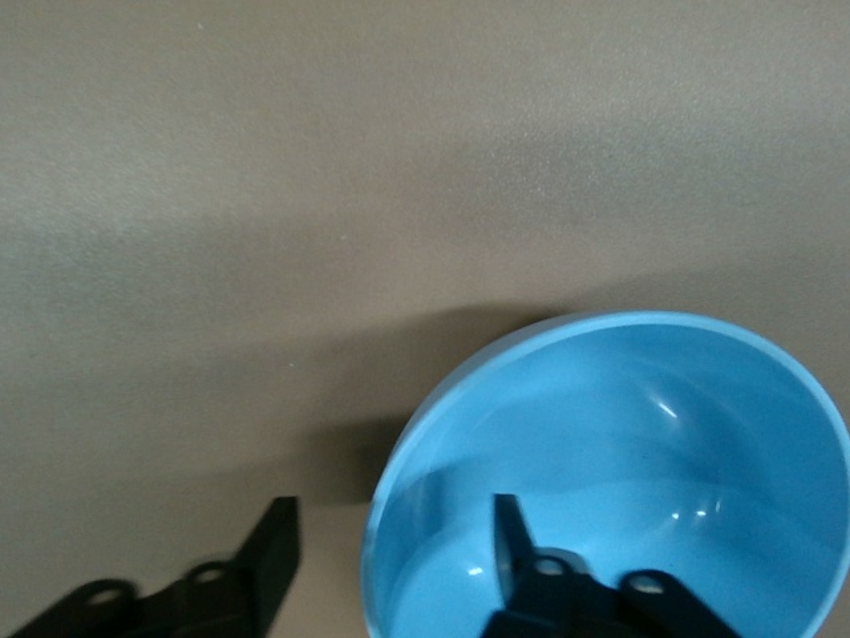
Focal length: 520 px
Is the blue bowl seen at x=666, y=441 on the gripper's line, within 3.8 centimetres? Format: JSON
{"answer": false}
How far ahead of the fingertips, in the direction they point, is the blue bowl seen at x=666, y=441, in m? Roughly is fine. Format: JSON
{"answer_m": 0.01}
